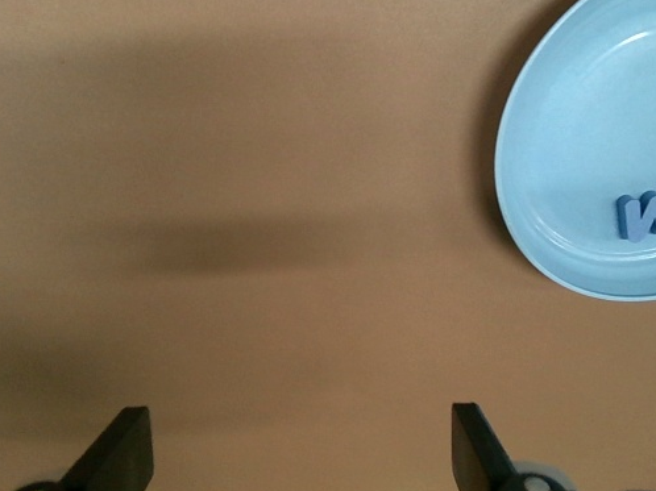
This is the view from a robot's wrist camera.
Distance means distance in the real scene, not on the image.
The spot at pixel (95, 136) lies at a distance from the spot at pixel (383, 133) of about 6.4 in.
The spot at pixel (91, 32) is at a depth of 10.3 in.
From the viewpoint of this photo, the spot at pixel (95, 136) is 11.3 in away.
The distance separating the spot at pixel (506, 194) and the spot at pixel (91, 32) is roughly 9.4 in.
